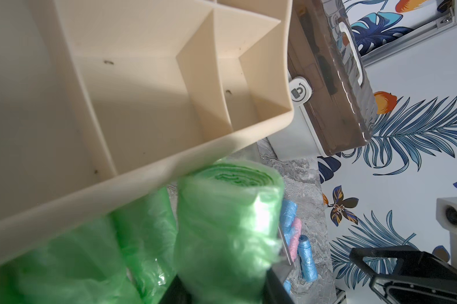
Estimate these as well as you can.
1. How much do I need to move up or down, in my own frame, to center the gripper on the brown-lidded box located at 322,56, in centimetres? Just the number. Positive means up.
9.2
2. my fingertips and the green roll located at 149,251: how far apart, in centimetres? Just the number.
5.0
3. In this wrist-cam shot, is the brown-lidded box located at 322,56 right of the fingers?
yes
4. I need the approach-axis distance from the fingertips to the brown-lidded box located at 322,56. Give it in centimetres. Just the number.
33.8
